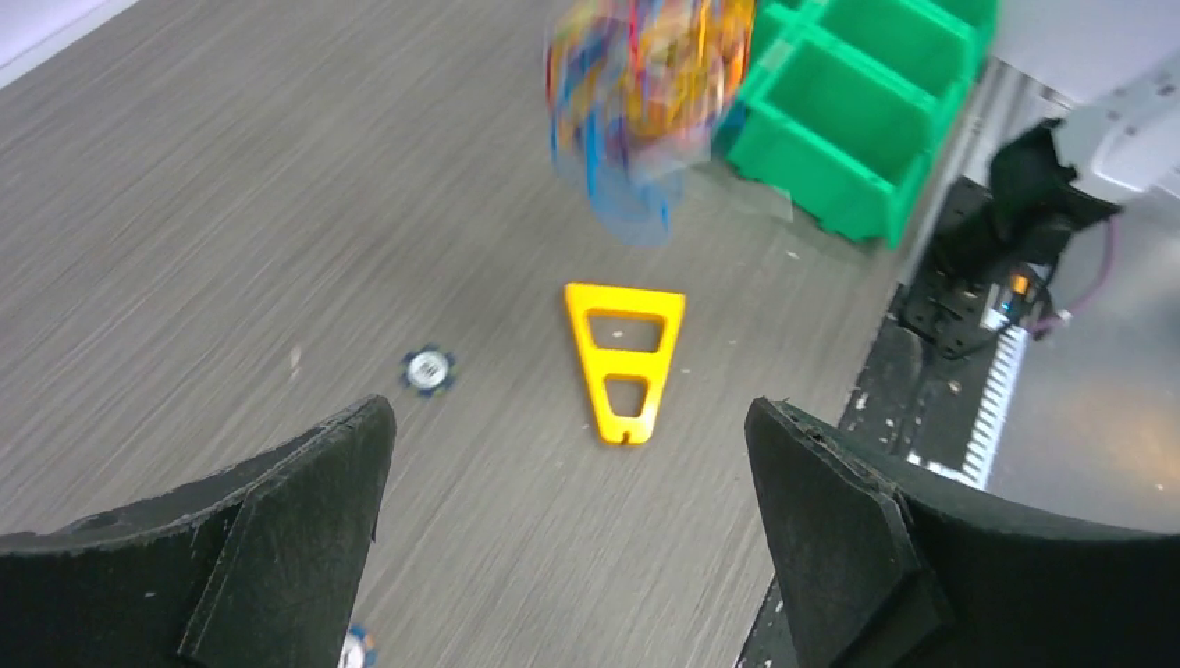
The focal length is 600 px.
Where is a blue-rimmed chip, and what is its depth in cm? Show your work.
Location: (427, 365)
Endpoints: (402, 371), (454, 371)
Span in pixels = 454 - 402 = 52 px
True span ≈ 3.7 cm
Distance = focal length × true span / span in pixels = 600 × 3.7 / 52 = 42.7 cm
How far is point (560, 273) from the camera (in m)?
0.50
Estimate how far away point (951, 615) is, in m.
0.07
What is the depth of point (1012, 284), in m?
0.58
